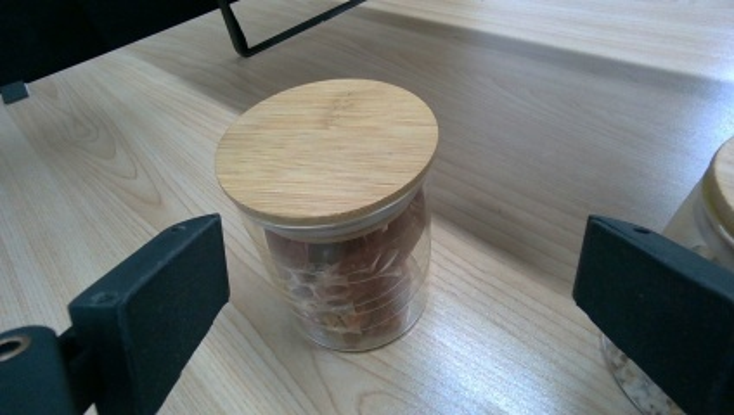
Compute the depth difference, point (135, 170) minus point (592, 303).
[a] 10 centimeters [b] 15 centimeters [c] 21 centimeters
=> b
Depth of point (70, 229) from the viewer?
[a] 92 centimeters [b] 55 centimeters [c] 20 centimeters [d] 33 centimeters
=> c
Let me know the depth of point (660, 47).
[a] 111 centimeters [b] 56 centimeters [c] 220 centimeters [d] 28 centimeters
=> d
Depth estimate for point (378, 147), please.
[a] 9 centimeters [b] 6 centimeters [c] 14 centimeters [d] 21 centimeters
=> a
camera to point (115, 95) distance pls
[a] 46 centimeters [b] 32 centimeters
=> b
camera to point (132, 248) distance pls
[a] 64 centimeters [b] 18 centimeters [c] 42 centimeters [d] 28 centimeters
=> b
